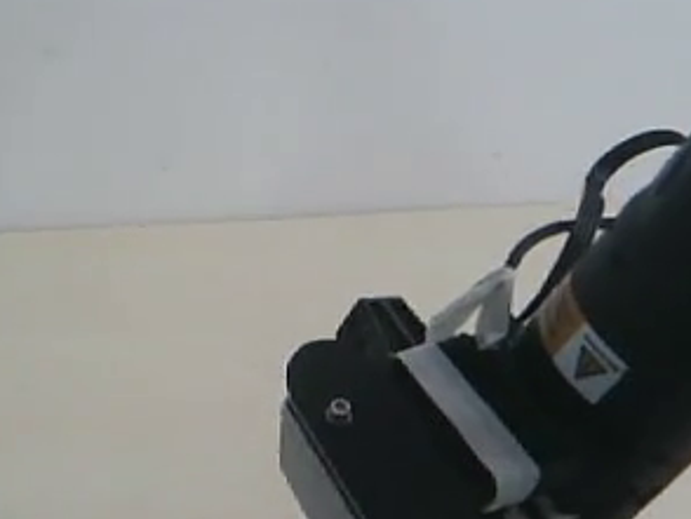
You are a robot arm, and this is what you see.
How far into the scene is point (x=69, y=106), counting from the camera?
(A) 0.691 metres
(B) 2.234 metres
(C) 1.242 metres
A
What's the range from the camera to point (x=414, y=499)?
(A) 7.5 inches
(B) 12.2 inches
B
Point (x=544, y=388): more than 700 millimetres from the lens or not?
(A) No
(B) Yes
A
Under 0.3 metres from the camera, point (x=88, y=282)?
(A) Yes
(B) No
B
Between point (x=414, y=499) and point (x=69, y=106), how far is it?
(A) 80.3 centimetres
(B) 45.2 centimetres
B
